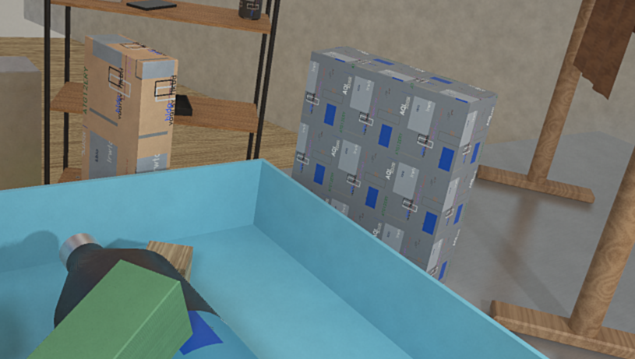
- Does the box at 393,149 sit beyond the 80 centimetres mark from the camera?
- nope
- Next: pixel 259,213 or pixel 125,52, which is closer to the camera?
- pixel 125,52
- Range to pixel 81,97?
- 197.2 centimetres
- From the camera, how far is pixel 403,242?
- 58.6 centimetres
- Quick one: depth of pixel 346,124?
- 59.4 centimetres
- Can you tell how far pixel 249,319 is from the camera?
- 53.9 centimetres
